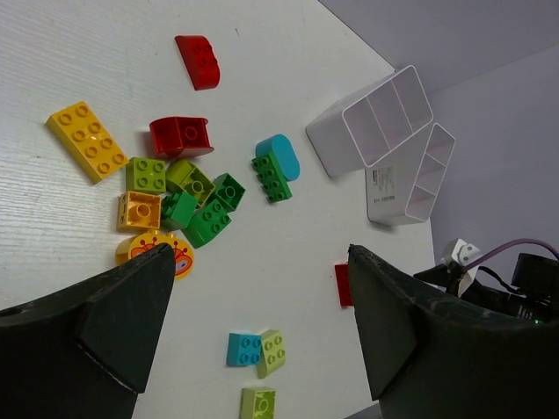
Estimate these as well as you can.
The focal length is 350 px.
| depth reading for the containers @ (324, 150) | 54 cm |
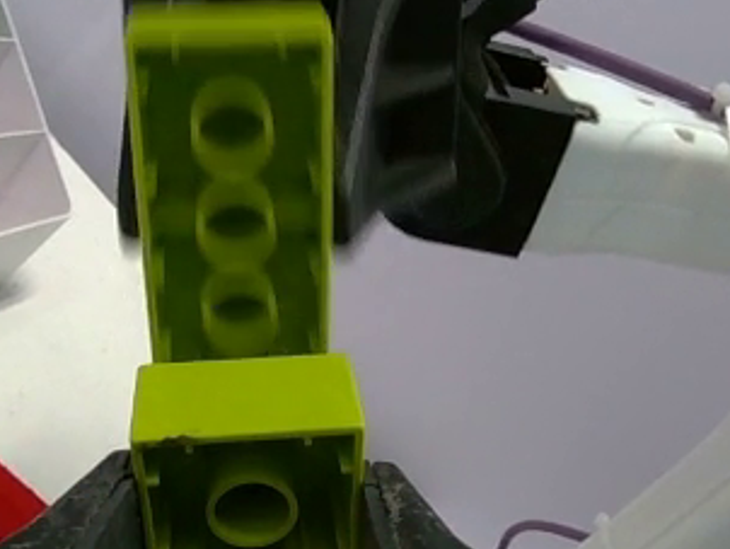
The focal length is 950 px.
| depth reading for the surface at (315, 199) | 16 cm |
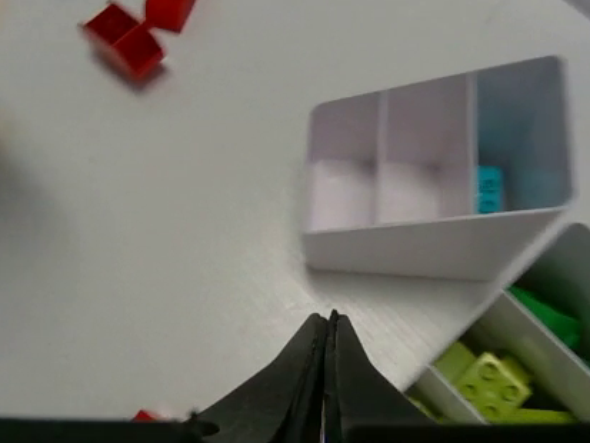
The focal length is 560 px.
| depth reading for the surface at (143, 182) | 44 cm |
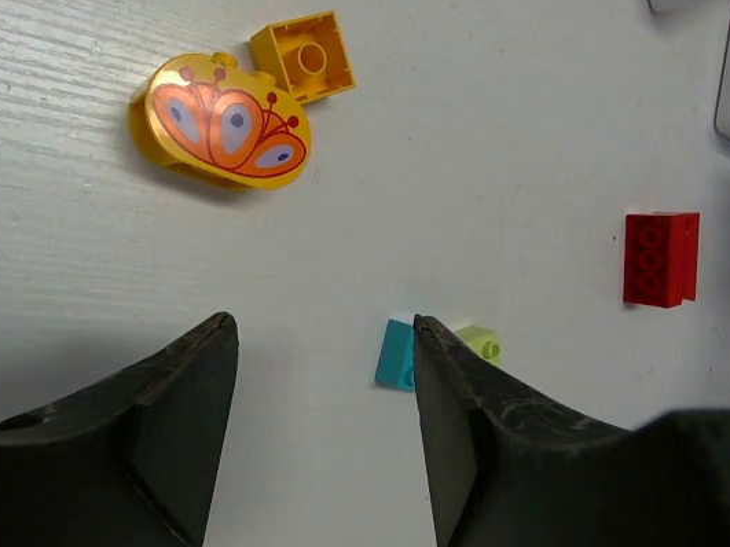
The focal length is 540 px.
| depth reading for the cyan brick @ (395, 353) | 27 cm |
